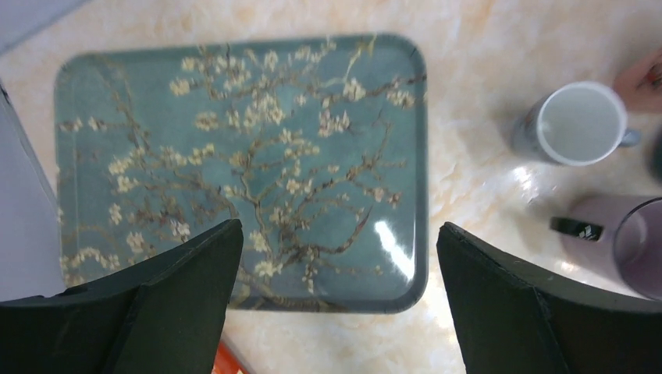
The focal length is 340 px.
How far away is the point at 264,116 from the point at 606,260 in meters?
0.369

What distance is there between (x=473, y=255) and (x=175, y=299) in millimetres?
90

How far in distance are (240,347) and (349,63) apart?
0.362 metres

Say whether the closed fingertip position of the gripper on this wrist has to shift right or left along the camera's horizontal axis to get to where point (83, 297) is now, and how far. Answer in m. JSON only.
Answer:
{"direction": "left", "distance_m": 0.050}

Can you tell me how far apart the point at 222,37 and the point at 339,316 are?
1.183 feet

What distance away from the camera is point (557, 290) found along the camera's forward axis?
0.076 m

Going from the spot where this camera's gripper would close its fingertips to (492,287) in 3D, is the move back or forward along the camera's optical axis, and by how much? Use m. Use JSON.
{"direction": "back", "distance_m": 0.054}

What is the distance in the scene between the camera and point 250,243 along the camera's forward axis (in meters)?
0.398

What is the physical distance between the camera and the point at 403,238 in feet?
1.249

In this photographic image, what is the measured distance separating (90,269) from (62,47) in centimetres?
28.6

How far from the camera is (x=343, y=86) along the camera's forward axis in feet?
1.251

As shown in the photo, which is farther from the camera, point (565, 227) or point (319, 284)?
point (319, 284)

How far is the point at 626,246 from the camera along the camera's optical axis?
349mm

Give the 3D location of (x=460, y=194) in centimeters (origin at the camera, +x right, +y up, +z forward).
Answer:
(13.8, -0.8, 37.5)

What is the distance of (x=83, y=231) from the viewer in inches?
16.74

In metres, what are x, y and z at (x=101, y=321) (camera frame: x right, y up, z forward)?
(-0.044, -0.025, 0.062)

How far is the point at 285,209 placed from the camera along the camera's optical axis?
1.285ft

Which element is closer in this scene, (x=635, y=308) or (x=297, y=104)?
(x=635, y=308)

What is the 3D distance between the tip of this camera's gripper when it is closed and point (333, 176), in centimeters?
23.8

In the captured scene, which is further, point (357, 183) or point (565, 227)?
point (357, 183)

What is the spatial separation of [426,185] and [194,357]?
1.028 ft

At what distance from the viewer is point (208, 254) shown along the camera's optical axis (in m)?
0.112

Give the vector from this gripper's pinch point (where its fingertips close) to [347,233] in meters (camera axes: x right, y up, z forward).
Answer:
(0.012, -0.034, 0.236)

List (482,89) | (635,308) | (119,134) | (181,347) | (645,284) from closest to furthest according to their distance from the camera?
(635,308) → (181,347) → (645,284) → (482,89) → (119,134)

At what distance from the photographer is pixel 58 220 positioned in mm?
417

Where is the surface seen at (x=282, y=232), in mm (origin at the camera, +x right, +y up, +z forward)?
(-62, -53, 393)

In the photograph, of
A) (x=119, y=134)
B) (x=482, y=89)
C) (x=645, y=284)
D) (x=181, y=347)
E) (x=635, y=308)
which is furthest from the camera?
(x=119, y=134)
